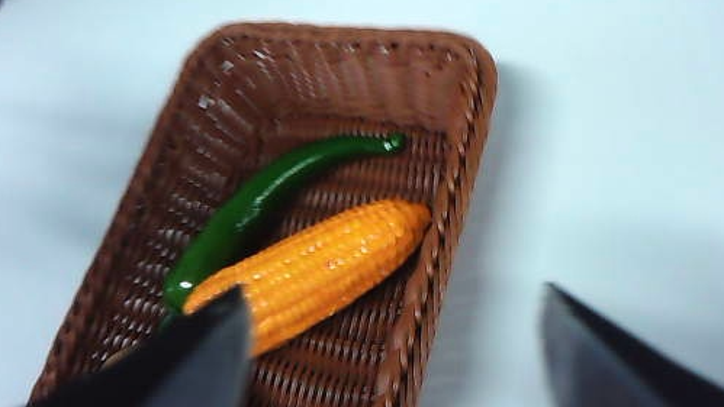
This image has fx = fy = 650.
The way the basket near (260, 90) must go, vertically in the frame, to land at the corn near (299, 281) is down.
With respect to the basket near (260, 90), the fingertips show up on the right side of the frame.
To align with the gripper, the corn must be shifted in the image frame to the right.
